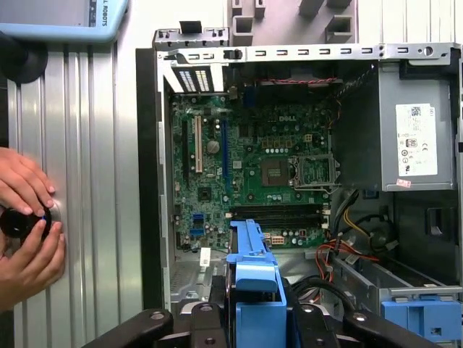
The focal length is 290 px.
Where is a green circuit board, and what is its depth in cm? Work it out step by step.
Pixel: (234, 148)
Opposite edges: (174, 172), (328, 170)
Size in pixels = sqrt((328 - 174)^2 + (172 - 170)^2) = 154 px
Real size: about 24.2 cm
Depth = focal length * real size / size in pixels = 290 * 24.2 / 154 = 45.6 cm
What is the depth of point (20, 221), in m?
0.415
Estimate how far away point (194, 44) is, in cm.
33.1
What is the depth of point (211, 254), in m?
0.454
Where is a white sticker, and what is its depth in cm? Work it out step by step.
Pixel: (417, 144)
Opposite edges: (415, 104), (418, 175)
Size in pixels = sqrt((418 - 415)^2 + (175 - 104)^2) = 71 px
Real size: about 7.7 cm
Depth = focal length * real size / size in pixels = 290 * 7.7 / 71 = 31.5 cm
